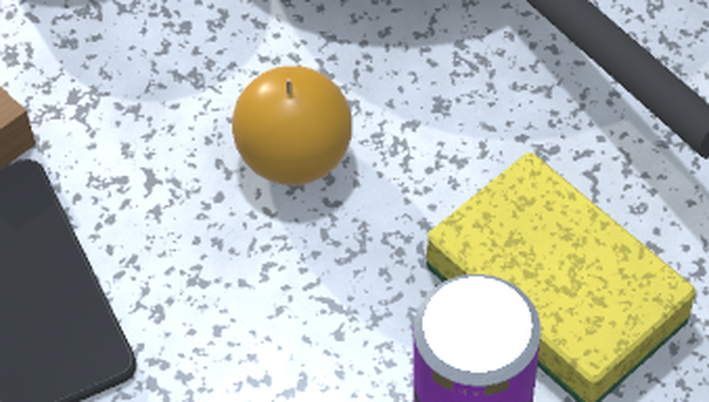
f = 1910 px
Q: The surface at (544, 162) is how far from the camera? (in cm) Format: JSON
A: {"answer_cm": 96.0}
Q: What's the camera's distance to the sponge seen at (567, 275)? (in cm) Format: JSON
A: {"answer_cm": 92.1}
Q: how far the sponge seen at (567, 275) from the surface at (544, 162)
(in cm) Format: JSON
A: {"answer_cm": 6.8}
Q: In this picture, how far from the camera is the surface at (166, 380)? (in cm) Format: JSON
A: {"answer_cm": 93.0}
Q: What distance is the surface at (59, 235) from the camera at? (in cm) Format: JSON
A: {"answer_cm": 96.8}
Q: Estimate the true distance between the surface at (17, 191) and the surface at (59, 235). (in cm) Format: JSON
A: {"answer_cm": 3.6}
